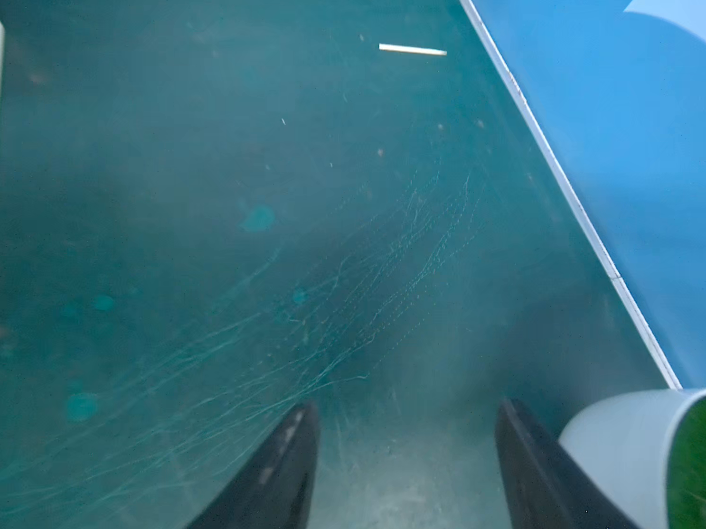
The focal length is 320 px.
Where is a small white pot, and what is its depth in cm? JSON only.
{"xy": [621, 448], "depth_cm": 14.5}
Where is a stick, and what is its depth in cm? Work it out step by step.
Pixel: (412, 49)
Edges: (378, 46), (446, 53)
Span in pixels = √((446 − 378)² + (53 − 46)²) = 68 px
Physical span ≈ 6.5 cm
Distance from the camera = focal length × physical span ÷ span in pixels = 320 × 6.5 ÷ 68 = 30.6 cm
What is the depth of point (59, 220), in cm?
17.7
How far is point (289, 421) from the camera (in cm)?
8.3
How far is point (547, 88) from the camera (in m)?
0.344
